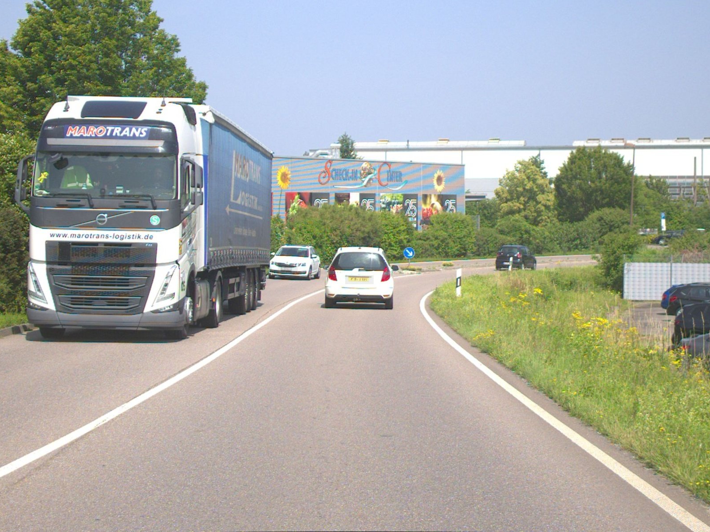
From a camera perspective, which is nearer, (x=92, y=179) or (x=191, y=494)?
(x=191, y=494)

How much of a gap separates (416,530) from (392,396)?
7.34 m

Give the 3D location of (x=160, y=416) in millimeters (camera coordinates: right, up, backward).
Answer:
(-1734, -1331, -13547)

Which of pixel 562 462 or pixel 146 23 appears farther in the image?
pixel 146 23

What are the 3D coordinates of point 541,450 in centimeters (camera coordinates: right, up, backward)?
(141, -139, -1155)

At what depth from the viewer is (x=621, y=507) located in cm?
897

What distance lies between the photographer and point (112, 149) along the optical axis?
23.9m

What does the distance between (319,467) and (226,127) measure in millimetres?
17048

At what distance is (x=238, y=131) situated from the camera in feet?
95.6

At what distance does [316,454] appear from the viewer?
1133cm

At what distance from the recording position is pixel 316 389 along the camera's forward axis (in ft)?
53.7

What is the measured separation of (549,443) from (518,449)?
0.44 metres

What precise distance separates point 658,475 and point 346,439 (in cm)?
279

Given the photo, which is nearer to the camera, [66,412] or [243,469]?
[243,469]

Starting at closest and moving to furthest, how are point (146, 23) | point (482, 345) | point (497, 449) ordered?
point (497, 449) → point (482, 345) → point (146, 23)

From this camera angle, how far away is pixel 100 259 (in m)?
24.0

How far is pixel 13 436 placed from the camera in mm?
12174

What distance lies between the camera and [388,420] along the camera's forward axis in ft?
44.3

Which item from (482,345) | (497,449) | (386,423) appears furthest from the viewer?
(482,345)

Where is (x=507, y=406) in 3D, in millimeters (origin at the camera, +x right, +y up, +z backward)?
(1475, -1349, -14685)

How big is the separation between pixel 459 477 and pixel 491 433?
2.41 meters

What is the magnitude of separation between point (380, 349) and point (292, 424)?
31.5ft

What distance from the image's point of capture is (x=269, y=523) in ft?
27.4
